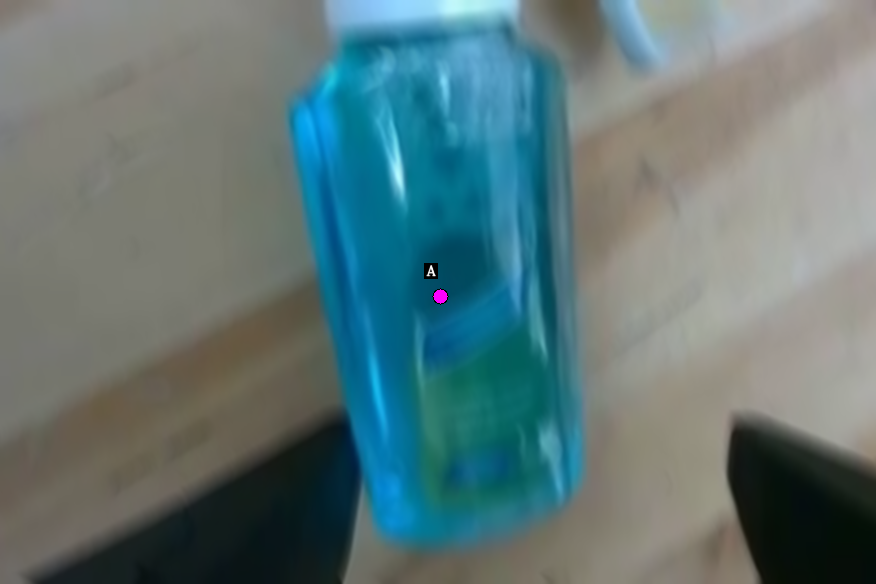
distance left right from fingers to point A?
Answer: left: 0.6 in
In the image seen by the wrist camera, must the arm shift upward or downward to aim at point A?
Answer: up
